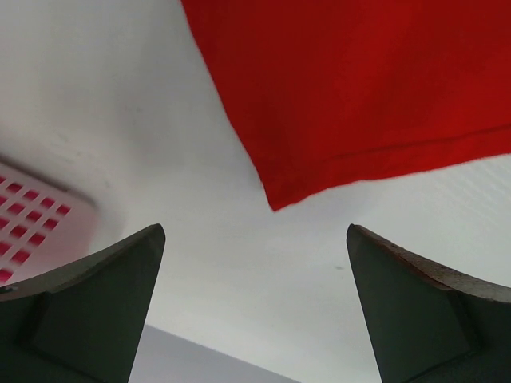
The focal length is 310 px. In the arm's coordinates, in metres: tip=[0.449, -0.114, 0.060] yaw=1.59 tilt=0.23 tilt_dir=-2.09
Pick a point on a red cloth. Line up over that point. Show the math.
Red cloth: pixel (346, 91)
Spot straight below the gripper: (267, 182)
Error right in the image ≈ 0.033 m
Error up in the image ≈ 0.054 m
Image right, in the arm's axes = (cos(yaw), sin(yaw)) = (cos(1.59), sin(1.59)) = (-0.019, 1.000)
Image up, in the arm's axes = (-sin(yaw), cos(yaw)) = (-1.000, -0.019)
Move = error right × image right + error up × image up = 0.033 × (-0.019, 1.000) + 0.054 × (-1.000, -0.019) = (-0.055, 0.032) m
Goal = tip + move = (0.449, -0.114) + (-0.055, 0.032) = (0.394, -0.082) m
Distance to move = √((-0.055)² + 0.032²) = 0.064 m
Lined up before moving (within 0.02 m)? 0.064 ≥ 0.02, so no
